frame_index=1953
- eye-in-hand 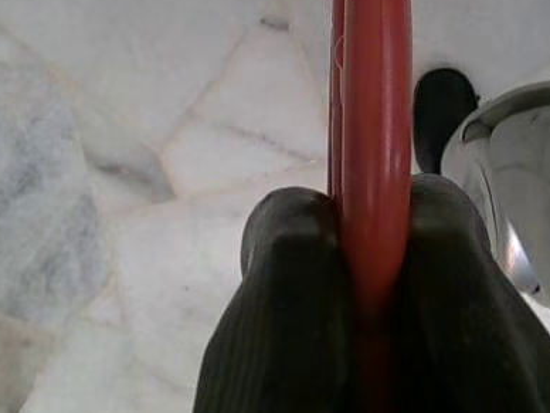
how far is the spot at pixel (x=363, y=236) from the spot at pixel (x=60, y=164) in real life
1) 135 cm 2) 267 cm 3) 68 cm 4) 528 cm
3) 68 cm
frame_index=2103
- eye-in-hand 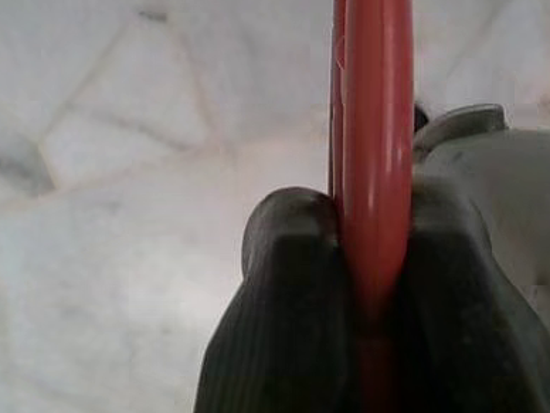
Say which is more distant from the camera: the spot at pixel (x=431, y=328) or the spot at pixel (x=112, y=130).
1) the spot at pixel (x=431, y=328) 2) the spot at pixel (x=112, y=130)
2) the spot at pixel (x=112, y=130)
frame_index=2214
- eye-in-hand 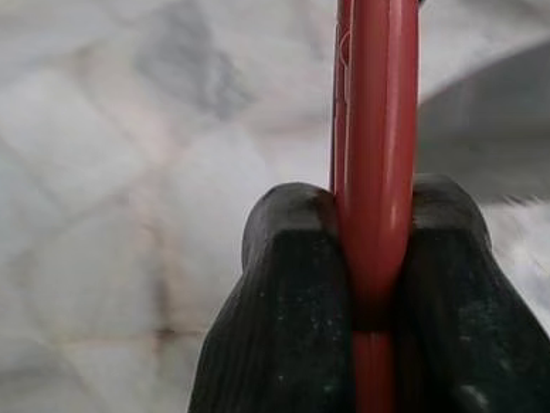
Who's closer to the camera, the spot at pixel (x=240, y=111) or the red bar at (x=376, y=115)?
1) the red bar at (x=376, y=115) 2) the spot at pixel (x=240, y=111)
1) the red bar at (x=376, y=115)
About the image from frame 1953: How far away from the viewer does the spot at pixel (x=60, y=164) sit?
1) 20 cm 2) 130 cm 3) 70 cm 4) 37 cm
3) 70 cm
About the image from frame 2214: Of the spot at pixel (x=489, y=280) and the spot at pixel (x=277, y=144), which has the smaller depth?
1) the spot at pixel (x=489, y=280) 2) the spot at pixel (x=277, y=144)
1) the spot at pixel (x=489, y=280)
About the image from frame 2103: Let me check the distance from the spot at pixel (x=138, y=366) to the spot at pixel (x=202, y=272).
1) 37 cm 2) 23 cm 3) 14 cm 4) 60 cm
3) 14 cm
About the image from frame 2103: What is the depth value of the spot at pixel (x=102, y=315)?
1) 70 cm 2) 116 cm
1) 70 cm
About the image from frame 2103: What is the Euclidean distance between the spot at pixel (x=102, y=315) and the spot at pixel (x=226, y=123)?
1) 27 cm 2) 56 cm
1) 27 cm
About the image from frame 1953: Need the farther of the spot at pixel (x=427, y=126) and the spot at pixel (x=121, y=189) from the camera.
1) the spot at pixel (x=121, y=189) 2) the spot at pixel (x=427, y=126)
1) the spot at pixel (x=121, y=189)
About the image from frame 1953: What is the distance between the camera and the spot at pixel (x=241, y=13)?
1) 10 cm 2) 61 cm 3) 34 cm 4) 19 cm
2) 61 cm
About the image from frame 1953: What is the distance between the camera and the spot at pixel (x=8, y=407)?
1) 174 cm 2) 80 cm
2) 80 cm
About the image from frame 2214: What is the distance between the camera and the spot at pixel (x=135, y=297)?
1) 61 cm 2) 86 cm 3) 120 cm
2) 86 cm
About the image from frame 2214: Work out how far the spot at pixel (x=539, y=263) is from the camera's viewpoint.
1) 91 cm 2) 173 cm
1) 91 cm
